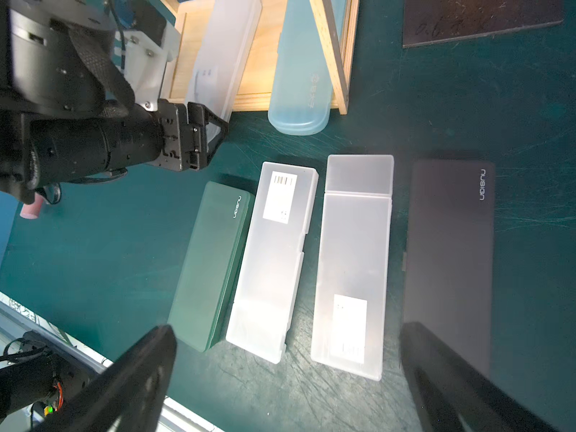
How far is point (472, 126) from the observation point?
0.854ft

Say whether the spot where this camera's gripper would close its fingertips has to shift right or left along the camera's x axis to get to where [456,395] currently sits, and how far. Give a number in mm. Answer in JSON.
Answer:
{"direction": "right", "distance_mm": 49}

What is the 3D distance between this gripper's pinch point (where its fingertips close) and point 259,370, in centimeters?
24.7

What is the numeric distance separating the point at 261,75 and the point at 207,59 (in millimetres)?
81

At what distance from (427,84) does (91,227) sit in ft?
1.864

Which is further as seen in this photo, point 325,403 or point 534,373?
point 325,403

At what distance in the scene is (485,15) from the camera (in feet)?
0.871

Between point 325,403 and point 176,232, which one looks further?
point 176,232

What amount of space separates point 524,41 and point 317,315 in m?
0.345

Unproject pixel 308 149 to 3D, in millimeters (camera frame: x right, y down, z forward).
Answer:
(26, -82, 318)

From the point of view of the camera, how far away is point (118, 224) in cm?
41.2

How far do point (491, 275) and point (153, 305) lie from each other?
16.66 inches

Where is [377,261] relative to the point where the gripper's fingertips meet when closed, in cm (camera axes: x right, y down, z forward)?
(9.5, -0.4, 15.9)

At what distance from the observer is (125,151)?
0.712 ft

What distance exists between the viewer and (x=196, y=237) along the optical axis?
330 mm

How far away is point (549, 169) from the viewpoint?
0.774ft

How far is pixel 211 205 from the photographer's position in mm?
329

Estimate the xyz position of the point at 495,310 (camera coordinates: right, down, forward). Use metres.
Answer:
(0.196, 0.083, 0.237)

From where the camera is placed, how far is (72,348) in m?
0.413

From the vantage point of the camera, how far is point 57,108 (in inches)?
6.23

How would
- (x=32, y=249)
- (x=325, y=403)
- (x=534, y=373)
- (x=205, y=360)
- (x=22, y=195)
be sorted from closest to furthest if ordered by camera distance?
1. (x=22, y=195)
2. (x=534, y=373)
3. (x=325, y=403)
4. (x=205, y=360)
5. (x=32, y=249)

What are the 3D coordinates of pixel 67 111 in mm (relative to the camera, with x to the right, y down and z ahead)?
(-155, -68, 163)

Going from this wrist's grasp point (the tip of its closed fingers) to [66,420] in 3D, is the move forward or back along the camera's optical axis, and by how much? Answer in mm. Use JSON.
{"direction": "back", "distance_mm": 42}

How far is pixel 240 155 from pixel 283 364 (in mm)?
263

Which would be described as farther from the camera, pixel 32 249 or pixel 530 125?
pixel 32 249

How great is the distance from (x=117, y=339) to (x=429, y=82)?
0.553 metres

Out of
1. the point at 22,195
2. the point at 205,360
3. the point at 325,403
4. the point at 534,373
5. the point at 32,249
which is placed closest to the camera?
the point at 22,195
